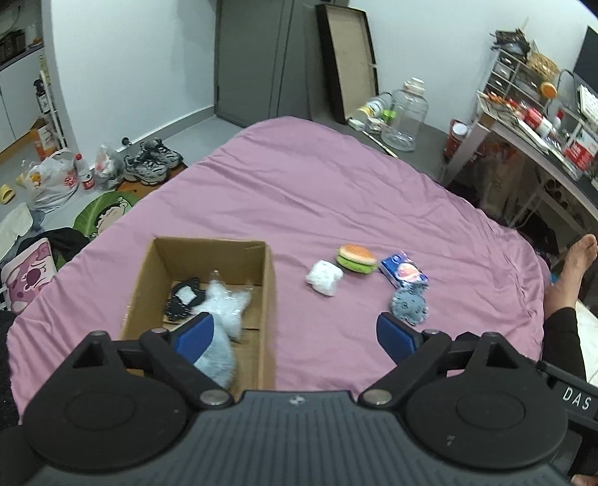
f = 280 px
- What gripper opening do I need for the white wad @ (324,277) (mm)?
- Approx. 45 millimeters
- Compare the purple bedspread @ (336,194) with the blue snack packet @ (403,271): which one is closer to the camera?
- The blue snack packet
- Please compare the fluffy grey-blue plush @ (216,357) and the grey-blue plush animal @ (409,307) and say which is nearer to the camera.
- The fluffy grey-blue plush
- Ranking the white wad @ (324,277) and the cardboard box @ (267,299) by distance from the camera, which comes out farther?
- The white wad
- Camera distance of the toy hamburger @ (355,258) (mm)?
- Approx. 399 millimeters
